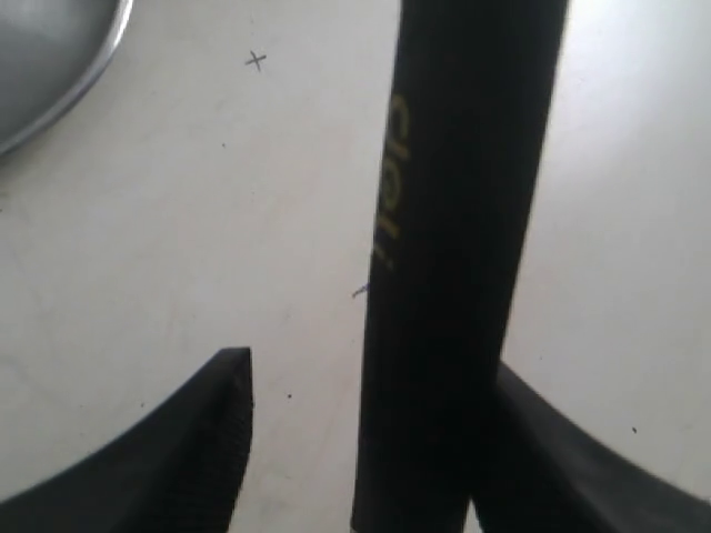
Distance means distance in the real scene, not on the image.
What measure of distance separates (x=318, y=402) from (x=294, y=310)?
0.112 ft

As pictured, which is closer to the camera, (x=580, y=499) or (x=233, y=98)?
(x=580, y=499)

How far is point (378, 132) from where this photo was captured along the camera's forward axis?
0.242 meters

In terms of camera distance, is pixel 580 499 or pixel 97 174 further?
pixel 97 174

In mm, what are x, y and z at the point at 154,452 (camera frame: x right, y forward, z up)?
(-27, 76, -29)

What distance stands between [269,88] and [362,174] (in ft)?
0.174

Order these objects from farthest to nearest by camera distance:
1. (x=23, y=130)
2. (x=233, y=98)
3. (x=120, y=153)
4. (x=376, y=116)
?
1. (x=376, y=116)
2. (x=233, y=98)
3. (x=120, y=153)
4. (x=23, y=130)

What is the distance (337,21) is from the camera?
0.253 meters

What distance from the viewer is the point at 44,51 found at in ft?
0.644

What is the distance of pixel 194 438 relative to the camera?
0.267 feet

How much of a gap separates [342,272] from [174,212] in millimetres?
67

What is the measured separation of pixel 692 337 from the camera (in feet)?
0.892

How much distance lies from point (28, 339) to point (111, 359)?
0.081ft

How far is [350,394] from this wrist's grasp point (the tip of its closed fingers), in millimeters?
85

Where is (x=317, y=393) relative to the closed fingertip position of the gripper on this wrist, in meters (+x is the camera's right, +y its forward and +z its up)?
(-0.015, 0.077, -0.023)

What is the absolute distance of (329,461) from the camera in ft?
0.627

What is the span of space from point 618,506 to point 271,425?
5.54 inches

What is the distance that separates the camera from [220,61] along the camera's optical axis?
0.225 meters

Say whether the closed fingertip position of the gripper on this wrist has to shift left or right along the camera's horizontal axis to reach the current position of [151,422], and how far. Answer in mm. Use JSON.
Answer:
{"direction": "left", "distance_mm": 32}

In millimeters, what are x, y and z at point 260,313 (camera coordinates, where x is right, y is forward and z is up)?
(-34, 198, -26)

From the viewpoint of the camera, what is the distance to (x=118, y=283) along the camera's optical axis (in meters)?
0.184

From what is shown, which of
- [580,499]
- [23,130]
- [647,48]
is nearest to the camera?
[580,499]

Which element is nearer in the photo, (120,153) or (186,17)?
(120,153)

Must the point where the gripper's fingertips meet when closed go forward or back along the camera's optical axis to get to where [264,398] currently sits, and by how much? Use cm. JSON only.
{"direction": "forward", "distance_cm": 7.0}

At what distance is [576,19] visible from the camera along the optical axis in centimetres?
31.5

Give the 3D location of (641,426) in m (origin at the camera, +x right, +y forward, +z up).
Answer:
(0.127, 0.244, -0.082)

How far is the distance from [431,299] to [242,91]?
170 mm
